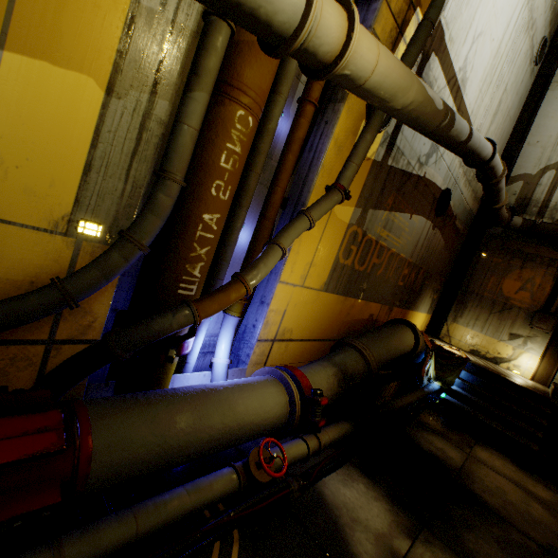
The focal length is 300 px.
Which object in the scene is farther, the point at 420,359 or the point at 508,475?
the point at 420,359

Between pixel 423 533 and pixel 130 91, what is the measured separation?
5581mm

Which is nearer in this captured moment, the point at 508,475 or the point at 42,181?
the point at 42,181

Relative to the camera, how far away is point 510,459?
6.37 meters

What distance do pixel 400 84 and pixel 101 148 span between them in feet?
10.4

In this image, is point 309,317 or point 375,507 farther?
point 309,317

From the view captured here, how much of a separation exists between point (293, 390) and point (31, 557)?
2780mm

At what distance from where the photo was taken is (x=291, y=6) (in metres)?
2.16

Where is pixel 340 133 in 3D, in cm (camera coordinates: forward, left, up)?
(478, -97, 230)

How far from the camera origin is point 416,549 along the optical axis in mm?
3286

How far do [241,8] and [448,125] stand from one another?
3.82 meters

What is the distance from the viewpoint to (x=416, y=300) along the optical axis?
1011 centimetres

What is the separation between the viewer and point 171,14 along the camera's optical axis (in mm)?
2697

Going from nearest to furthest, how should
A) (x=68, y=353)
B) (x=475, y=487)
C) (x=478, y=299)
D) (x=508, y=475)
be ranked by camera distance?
(x=68, y=353), (x=475, y=487), (x=508, y=475), (x=478, y=299)

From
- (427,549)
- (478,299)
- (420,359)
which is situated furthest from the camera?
(478,299)

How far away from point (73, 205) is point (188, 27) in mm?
1967

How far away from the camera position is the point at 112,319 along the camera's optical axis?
3.72 metres

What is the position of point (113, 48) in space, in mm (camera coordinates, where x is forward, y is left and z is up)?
(2498, 1380, 1916)

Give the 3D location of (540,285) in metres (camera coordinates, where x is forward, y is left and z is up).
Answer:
(10.20, -8.73, -0.22)

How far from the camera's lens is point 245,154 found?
349 centimetres

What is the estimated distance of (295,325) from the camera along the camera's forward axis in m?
5.70

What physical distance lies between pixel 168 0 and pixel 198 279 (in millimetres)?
2617

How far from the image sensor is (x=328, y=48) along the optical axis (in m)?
2.57
